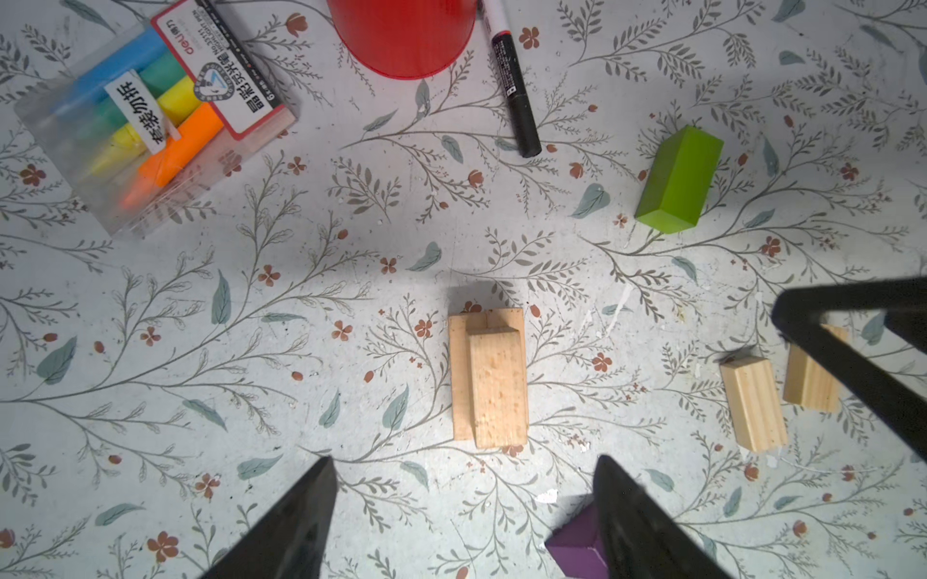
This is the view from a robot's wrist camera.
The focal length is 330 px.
### how far sideways is the lime-green block at (677, 180) from the tool tip
Report lengths in cm.
right: 15.0

### Compute the lateral displacement of the purple block at (577, 546) from the center of the fingertips. Report lengths in cm.
right: 7.9

### alignment move for the highlighter pack at (150, 115)? Report lengths in cm.
left: 19.9; up: 8.8

### How far are you from the wood block tower at (489, 381)? Measure from the fingertips. Report lengths in cm. Digits only.
9.0

### In the direction the gripper is pointing, how far off is the highlighter pack at (150, 115)? Report lengths in cm. Digits only.
17.5

### Looking down the gripper's axis, how far ahead of the tips is the lime-green block at (677, 180)? Report lengths in cm. Digits only.
16.9

